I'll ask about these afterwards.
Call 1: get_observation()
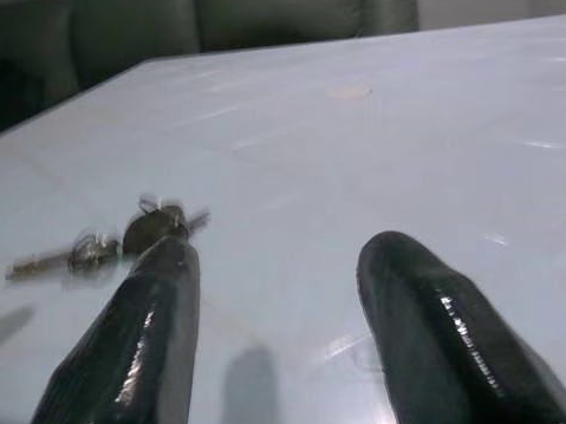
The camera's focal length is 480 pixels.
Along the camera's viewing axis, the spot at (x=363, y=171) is 11.8 in out.
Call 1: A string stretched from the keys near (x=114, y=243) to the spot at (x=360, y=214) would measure 5.0 in.
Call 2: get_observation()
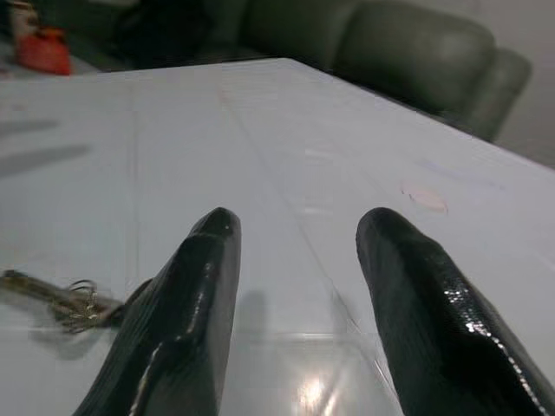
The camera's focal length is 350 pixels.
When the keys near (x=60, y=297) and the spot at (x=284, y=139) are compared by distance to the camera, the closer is the keys near (x=60, y=297).
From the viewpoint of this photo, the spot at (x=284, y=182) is 12.4 in away.
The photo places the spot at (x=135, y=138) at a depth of 12.2 in.
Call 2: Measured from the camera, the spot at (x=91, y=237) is 7.9 in away.
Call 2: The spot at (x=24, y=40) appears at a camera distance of 40.8 in.
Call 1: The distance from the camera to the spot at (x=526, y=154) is 11.5 in.
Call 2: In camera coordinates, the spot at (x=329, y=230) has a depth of 10.6 in.
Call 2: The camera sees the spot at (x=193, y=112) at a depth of 15.7 in.
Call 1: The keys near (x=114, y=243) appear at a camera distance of 9.2 in.
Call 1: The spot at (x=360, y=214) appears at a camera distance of 9.8 in.
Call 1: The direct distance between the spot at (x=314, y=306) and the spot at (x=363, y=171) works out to 5.2 in.
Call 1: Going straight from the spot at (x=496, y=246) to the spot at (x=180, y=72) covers 25.1 in.
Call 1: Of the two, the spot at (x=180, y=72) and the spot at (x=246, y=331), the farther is the spot at (x=180, y=72).
